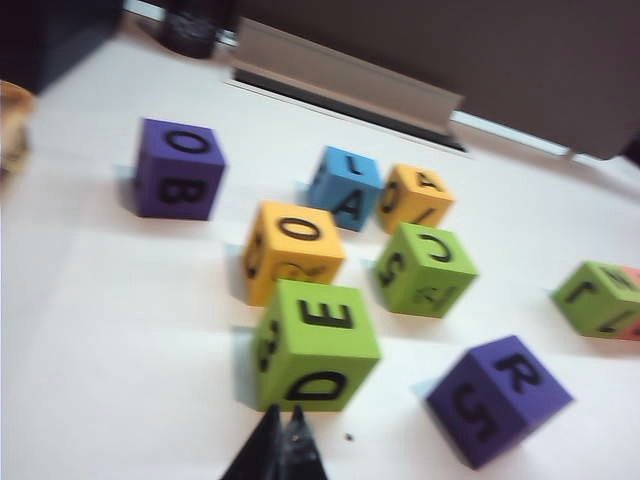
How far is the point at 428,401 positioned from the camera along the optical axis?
0.944ft

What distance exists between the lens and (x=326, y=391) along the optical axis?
24.1cm

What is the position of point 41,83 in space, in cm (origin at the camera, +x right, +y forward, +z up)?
(-24.0, 38.1, 13.2)

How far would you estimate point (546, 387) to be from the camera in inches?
10.35

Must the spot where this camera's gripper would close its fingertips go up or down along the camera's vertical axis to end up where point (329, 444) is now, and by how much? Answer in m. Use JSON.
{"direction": "down", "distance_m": 0.069}

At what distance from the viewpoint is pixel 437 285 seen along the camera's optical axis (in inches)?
13.06

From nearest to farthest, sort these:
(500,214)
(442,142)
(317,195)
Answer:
(317,195), (500,214), (442,142)

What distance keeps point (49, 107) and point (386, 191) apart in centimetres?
30.4

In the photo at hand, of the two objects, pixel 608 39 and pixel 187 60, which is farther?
pixel 608 39

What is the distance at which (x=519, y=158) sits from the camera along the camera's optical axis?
2.623ft

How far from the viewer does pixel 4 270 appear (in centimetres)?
24.6

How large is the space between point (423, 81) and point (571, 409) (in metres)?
0.561

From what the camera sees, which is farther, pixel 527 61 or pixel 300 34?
pixel 527 61

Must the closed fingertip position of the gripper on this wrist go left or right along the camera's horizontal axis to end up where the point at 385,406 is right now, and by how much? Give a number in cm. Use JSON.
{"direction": "right", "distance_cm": 4.3}

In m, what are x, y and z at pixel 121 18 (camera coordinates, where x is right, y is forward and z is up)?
(-0.250, 0.550, 0.269)

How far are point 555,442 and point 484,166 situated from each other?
0.470 m

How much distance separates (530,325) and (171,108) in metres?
0.402

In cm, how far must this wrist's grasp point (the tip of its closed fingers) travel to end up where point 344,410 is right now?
17.6

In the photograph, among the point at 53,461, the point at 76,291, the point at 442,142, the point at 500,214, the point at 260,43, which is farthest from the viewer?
the point at 442,142

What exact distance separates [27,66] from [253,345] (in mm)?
294

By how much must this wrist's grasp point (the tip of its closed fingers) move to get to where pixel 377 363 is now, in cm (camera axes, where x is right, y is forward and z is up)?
(3.4, 13.9, -2.5)

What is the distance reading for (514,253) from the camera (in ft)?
1.645

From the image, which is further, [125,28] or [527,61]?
[527,61]

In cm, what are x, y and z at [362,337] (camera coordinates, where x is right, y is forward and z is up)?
(1.8, 23.7, -5.0)

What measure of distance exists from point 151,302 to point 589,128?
87.4cm

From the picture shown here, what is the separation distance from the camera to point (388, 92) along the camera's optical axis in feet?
2.345

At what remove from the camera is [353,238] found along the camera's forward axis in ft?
1.322
